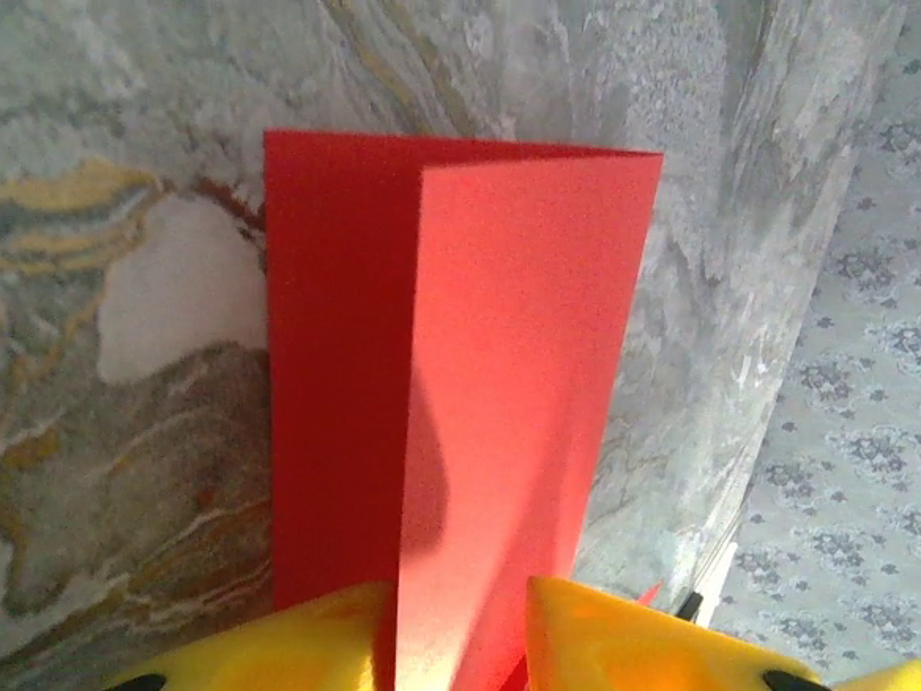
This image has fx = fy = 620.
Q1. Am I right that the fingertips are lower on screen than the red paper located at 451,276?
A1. Yes.

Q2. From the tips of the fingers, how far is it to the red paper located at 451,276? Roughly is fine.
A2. Straight-line range from the fingertips to the red paper located at 451,276: 6 cm.

